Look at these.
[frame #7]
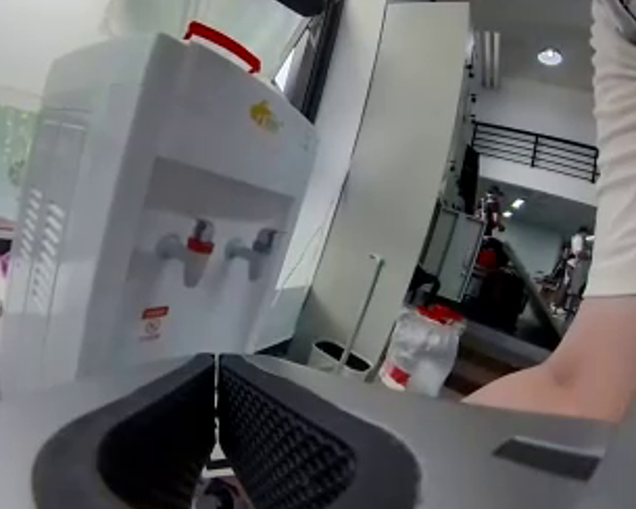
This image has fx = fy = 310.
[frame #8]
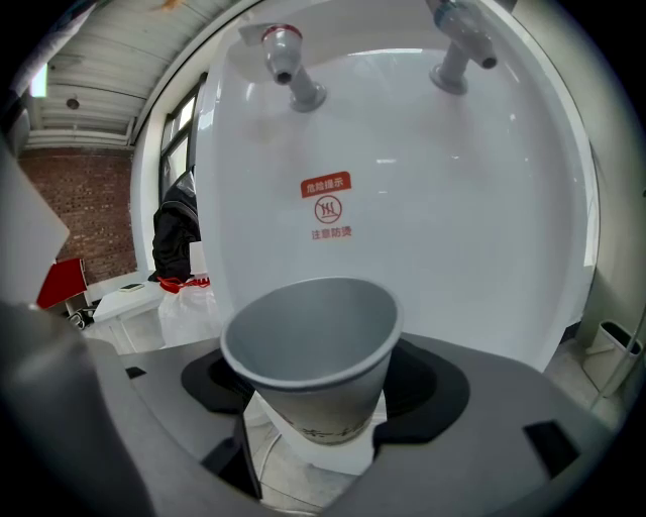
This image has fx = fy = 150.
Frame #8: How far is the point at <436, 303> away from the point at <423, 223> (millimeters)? 64
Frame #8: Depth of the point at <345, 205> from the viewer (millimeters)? 107
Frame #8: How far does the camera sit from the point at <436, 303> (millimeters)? 103
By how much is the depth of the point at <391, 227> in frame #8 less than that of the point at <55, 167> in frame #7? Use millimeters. 133
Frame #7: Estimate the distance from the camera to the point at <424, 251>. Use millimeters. 1615
